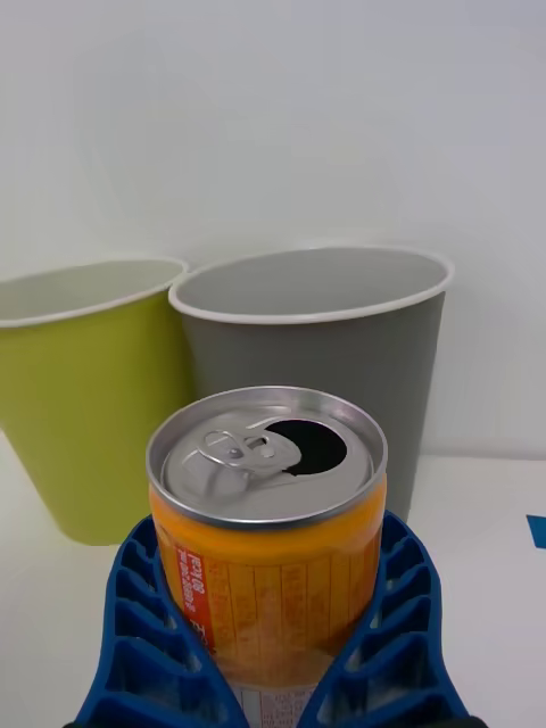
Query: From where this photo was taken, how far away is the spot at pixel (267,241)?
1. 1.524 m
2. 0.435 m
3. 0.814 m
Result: 2
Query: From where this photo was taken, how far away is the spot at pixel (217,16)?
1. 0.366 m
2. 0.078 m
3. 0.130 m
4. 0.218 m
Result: 1
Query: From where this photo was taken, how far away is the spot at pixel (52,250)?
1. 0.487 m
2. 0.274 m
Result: 1
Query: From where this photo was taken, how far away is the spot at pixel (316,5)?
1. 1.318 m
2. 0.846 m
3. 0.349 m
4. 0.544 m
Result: 3
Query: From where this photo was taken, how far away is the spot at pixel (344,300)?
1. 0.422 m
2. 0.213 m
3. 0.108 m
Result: 1
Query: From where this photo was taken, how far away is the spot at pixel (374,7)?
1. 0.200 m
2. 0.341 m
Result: 2
